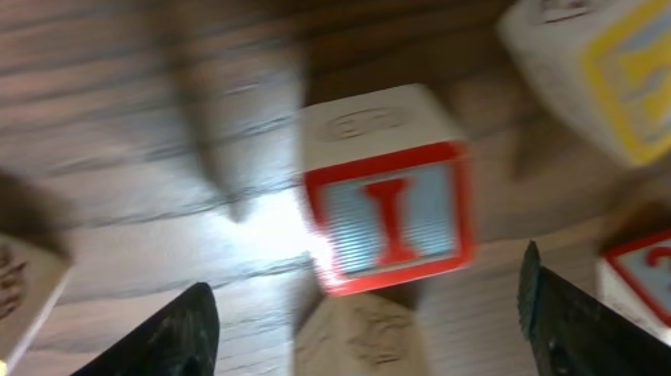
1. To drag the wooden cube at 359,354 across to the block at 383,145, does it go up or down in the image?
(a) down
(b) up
b
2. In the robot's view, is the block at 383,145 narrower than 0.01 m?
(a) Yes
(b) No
b
